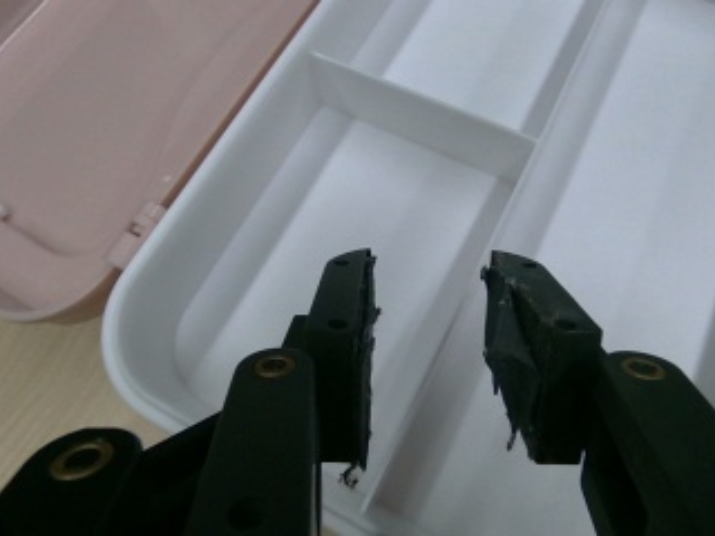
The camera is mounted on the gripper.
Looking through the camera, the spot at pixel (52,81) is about 31 cm away.
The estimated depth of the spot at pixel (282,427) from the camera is 6 cm.
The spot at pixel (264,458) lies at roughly 6 cm from the camera.
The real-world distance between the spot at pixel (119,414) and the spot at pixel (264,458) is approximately 22 cm.
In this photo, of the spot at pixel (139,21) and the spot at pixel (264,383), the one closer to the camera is the spot at pixel (264,383).
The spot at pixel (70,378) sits 25 cm from the camera.
